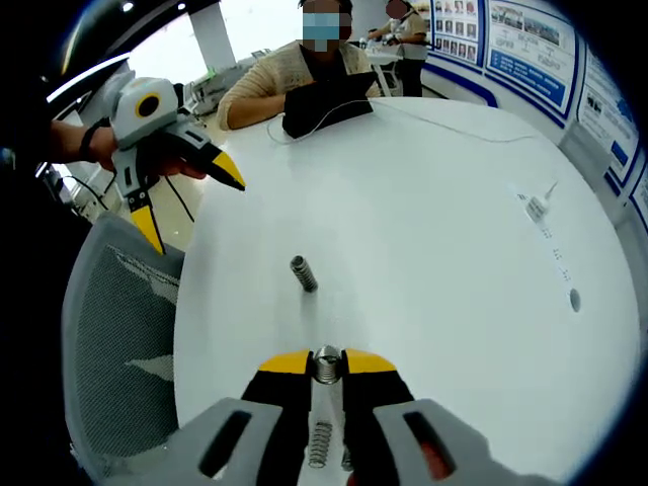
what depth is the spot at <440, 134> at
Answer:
Roughly 15.0 in.
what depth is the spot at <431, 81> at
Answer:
Roughly 89.9 in.
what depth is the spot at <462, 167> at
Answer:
Roughly 12.3 in.
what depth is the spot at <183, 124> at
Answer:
Roughly 6.6 in.
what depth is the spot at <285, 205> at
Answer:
Roughly 12.1 in.
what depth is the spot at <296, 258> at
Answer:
Roughly 7.3 in.
